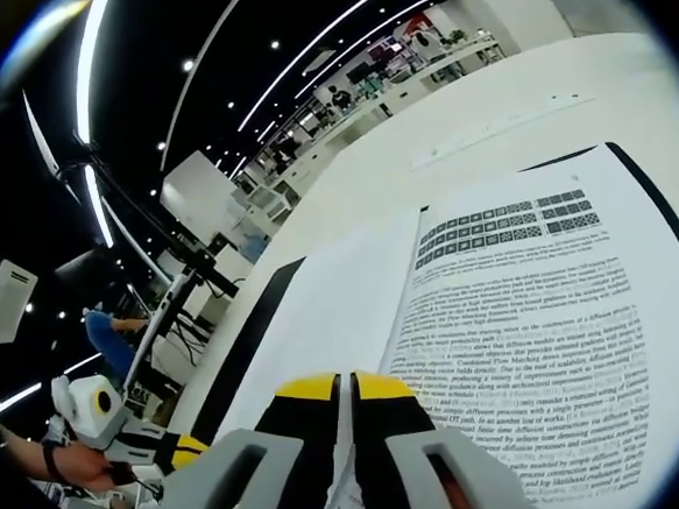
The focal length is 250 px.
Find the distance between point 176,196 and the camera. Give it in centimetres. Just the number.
378

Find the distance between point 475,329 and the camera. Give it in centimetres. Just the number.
10

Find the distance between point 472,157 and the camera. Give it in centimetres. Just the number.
23

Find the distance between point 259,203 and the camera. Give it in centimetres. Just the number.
323

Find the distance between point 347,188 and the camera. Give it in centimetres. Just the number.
48

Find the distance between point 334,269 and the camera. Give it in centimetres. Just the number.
26

